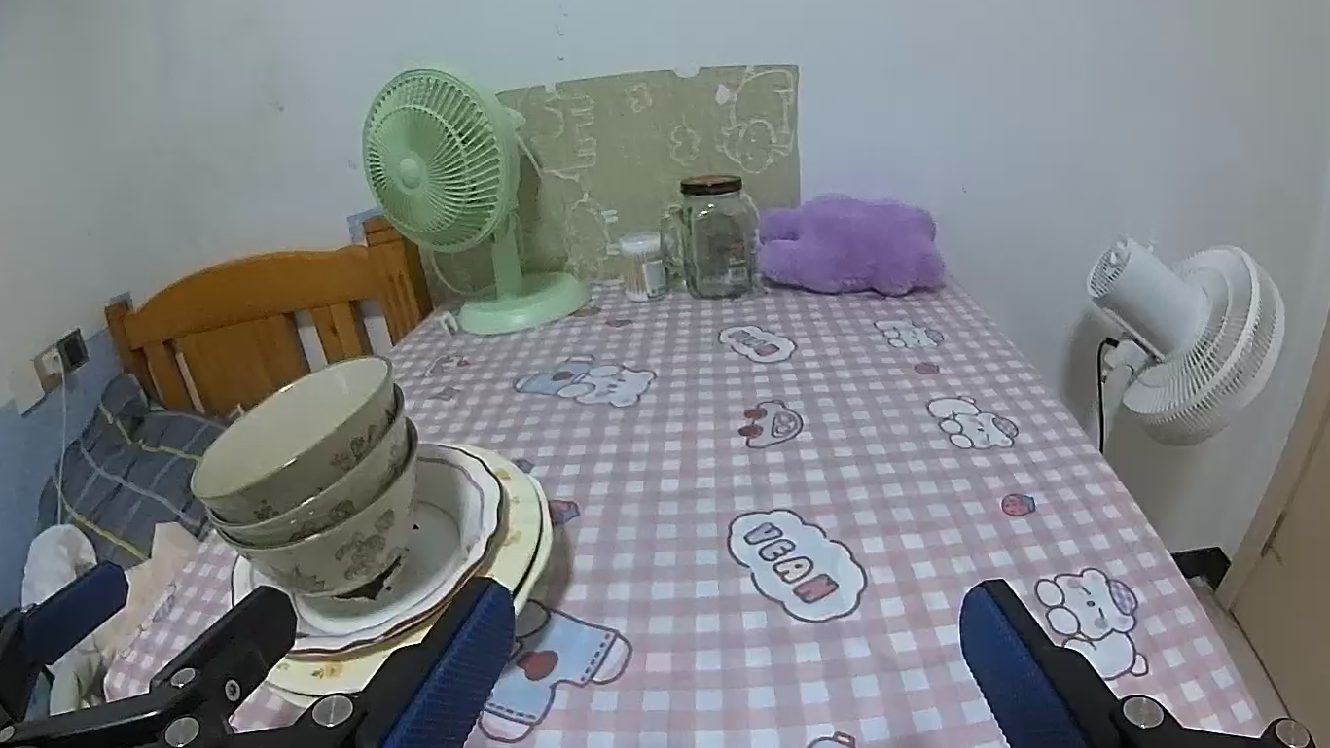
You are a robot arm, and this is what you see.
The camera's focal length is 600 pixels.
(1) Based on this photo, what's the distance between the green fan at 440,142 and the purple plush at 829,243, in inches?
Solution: 17.5
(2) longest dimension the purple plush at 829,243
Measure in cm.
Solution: 21.1
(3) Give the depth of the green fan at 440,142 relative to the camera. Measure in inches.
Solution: 19.5
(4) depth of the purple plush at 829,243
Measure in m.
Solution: 0.673
